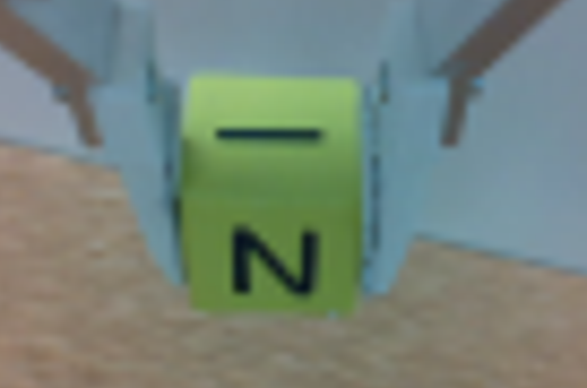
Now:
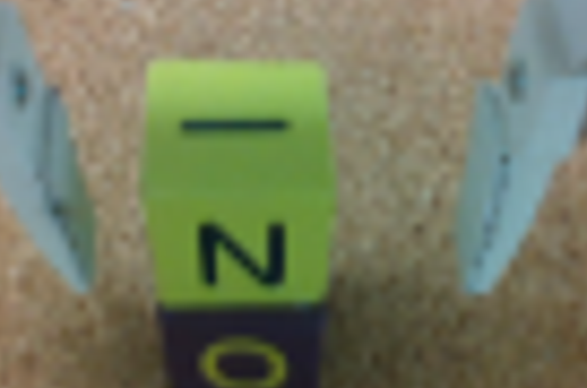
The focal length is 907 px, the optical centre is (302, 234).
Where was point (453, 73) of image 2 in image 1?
out of view
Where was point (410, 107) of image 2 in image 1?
out of view
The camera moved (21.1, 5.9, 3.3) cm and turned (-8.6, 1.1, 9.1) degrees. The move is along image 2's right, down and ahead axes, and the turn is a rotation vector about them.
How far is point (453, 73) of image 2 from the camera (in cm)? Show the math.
Same point in image 1: out of view, so can't triangulate
Depth ≈ 27.1 cm
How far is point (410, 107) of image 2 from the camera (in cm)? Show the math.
Same point in image 1: out of view, so can't triangulate
Depth ≈ 26.2 cm
